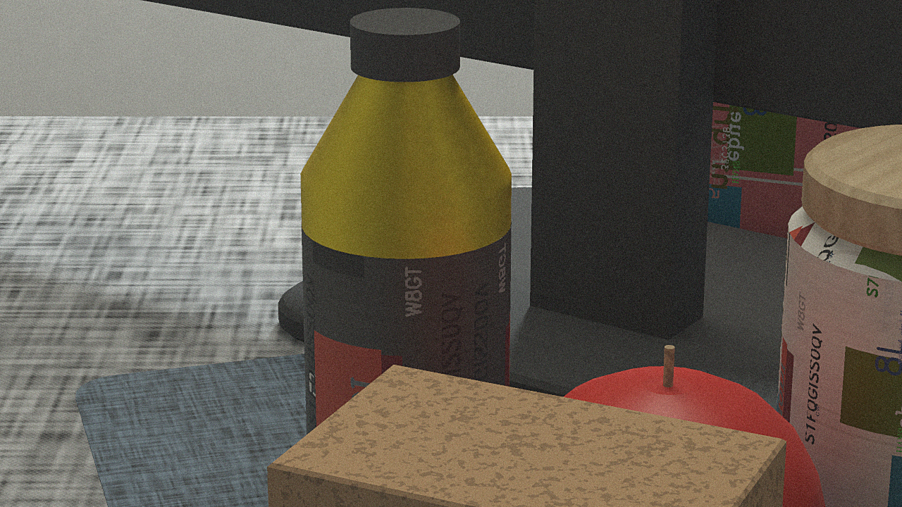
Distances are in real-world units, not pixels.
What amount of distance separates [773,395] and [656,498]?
0.26 metres

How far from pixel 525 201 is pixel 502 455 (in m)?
0.42

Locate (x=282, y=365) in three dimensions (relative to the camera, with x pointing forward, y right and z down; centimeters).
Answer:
(70.9, -5.7, 3.8)

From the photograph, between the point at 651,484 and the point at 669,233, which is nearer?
the point at 651,484

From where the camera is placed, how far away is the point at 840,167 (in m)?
0.55

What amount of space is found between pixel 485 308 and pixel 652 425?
0.14m

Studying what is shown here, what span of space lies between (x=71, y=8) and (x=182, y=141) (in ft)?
9.15

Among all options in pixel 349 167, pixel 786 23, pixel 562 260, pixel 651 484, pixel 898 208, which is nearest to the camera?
pixel 651 484

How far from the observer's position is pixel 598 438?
0.43m

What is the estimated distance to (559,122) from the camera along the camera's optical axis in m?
0.70

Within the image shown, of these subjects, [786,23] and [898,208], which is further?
[786,23]

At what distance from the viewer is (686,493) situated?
41.0cm

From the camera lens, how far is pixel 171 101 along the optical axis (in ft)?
12.26

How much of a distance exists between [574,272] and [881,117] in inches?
4.69

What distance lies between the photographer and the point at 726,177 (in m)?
0.81

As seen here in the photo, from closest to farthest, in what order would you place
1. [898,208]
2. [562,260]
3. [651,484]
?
[651,484] → [898,208] → [562,260]

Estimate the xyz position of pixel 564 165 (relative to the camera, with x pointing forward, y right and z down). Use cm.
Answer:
(70.8, 3.8, -3.0)

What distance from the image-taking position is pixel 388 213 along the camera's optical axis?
1.830 ft

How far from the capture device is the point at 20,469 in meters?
0.64

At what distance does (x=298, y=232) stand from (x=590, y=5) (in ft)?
0.65

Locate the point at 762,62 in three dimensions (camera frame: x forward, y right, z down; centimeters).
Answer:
(68.4, 10.2, -6.3)

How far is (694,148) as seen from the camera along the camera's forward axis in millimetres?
692
